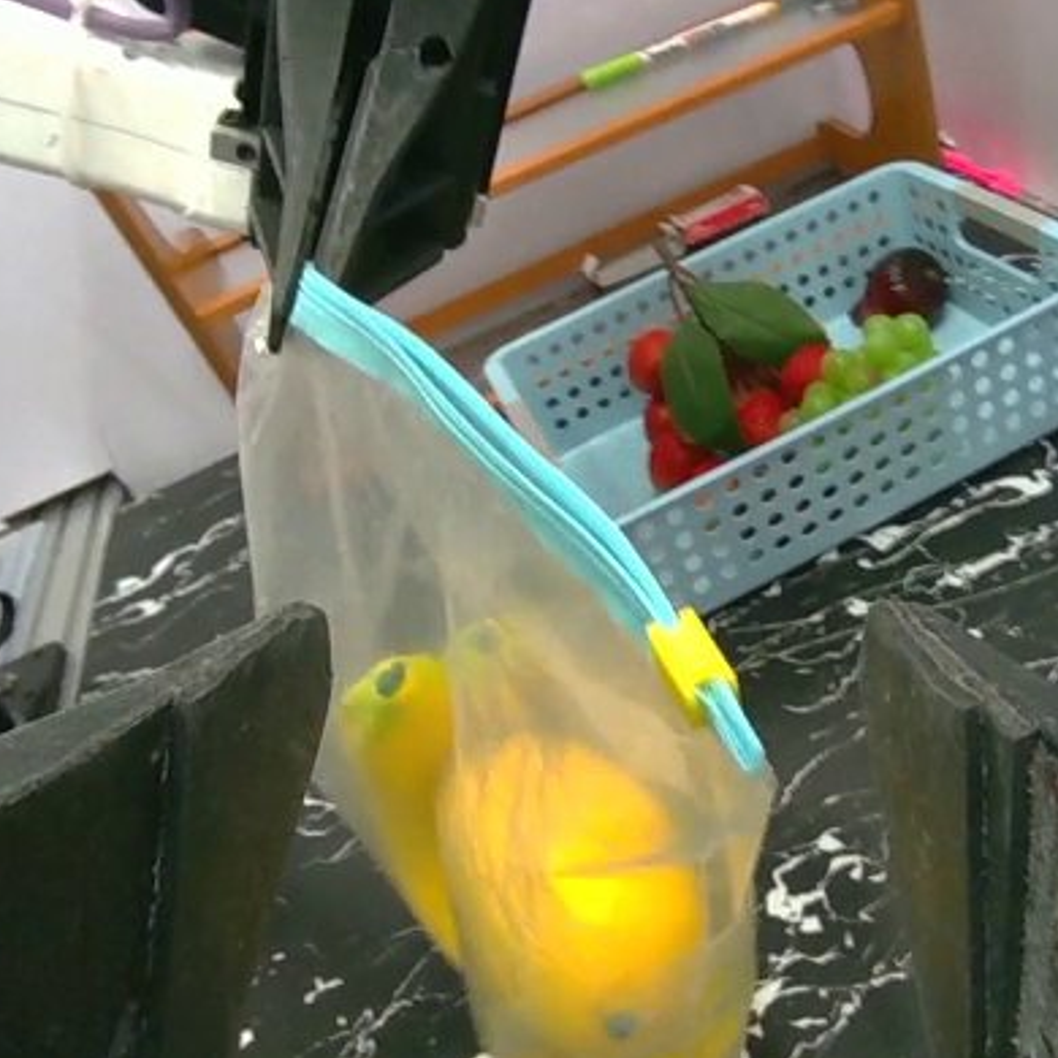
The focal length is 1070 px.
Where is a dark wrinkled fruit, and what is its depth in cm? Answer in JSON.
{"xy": [907, 283], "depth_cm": 63.8}
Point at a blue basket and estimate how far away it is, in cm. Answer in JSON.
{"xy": [1015, 367], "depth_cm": 51.2}
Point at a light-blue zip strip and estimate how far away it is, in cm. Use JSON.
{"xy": [345, 326], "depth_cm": 22.7}
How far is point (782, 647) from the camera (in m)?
0.50
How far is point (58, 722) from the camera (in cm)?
10.1
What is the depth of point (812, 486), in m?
0.51
